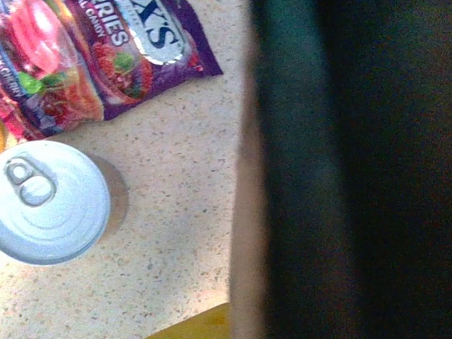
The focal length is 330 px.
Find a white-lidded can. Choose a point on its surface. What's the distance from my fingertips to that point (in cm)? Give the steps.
Where the fingertips would meet: at (246, 320), depth: about 9.3 cm
White-lidded can: at (43, 194), depth: about 19.6 cm
Ahead = object depth - fingertip depth = 19.6 - 9.3 = 10.3 cm
Right of the fingertips: about -12.1 cm
Down from the fingertips: about -3.8 cm
Distance = sqrt(ahead^2 + right^2 + down^2) = sqrt(10.3^2 + (-12.1)^2 + (-3.8)^2) = 16.3 cm
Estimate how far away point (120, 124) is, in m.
0.259
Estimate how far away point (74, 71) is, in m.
0.230
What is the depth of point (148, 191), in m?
0.264
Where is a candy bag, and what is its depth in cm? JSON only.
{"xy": [60, 64], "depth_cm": 22.8}
